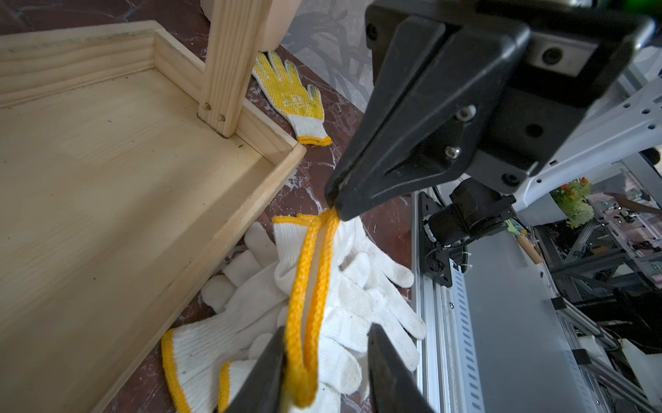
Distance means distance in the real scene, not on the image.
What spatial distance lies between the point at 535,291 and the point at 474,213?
0.44 metres

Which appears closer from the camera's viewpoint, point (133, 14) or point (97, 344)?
point (97, 344)

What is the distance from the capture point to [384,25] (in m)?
0.11

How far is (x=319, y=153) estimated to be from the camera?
416mm

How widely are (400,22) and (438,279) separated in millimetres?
389

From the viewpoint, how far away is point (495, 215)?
364 millimetres

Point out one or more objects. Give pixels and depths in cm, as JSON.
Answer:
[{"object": "yellow patterned glove", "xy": [290, 93], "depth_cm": 45.0}]

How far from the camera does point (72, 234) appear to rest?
0.18 m

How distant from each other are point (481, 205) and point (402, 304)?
0.627 feet

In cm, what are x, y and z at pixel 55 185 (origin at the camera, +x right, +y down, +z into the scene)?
(-23.0, -1.6, 19.4)

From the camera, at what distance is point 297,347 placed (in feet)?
0.25

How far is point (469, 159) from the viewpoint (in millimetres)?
121

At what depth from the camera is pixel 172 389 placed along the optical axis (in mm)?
168

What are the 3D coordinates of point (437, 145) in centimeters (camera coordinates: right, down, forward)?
(5.3, -2.8, 11.5)

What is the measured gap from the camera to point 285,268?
0.23 m

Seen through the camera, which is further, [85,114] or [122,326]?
[85,114]

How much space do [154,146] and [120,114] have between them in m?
0.05

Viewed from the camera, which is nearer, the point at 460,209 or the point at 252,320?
the point at 252,320
